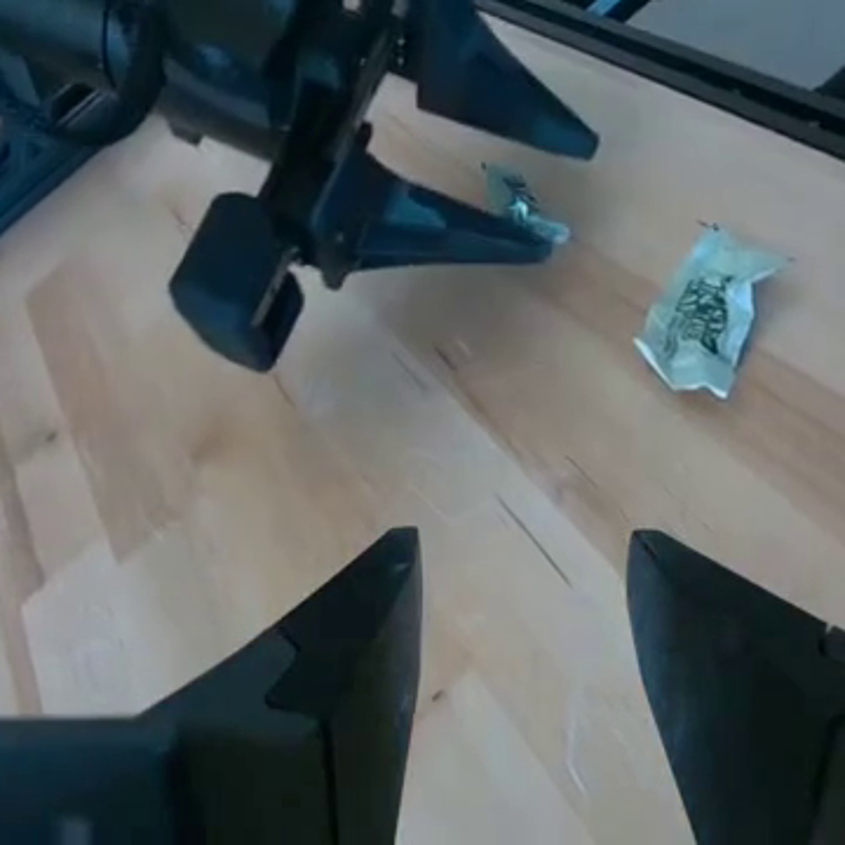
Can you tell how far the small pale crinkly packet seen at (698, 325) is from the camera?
0.222 m.

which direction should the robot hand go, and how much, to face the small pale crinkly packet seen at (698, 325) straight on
Right 0.060 m and up 0.008 m.

